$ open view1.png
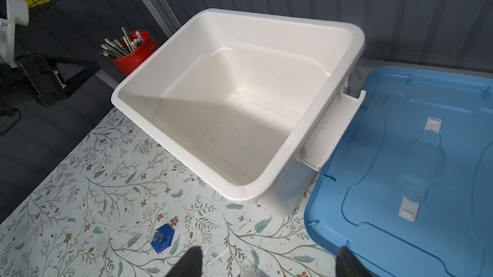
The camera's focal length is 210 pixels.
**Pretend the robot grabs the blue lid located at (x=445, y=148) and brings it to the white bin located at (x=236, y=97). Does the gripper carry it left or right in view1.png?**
left

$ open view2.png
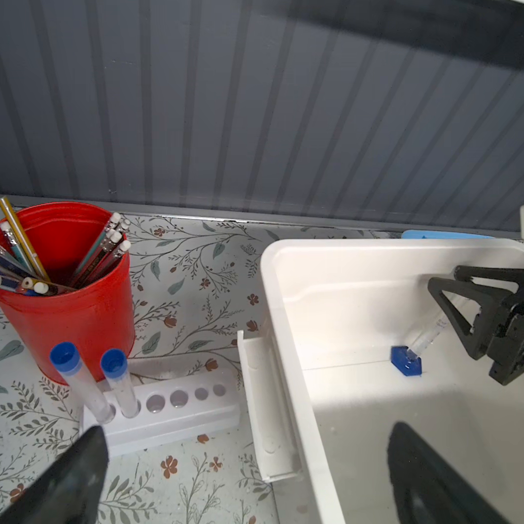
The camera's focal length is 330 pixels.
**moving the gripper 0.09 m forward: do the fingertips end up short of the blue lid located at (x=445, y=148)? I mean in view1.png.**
Yes.

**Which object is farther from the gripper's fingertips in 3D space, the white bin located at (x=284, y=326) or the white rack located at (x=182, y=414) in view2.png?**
white rack

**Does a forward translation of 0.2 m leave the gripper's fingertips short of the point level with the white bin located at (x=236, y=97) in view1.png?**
Yes.

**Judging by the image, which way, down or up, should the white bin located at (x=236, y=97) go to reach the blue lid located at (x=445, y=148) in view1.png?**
down

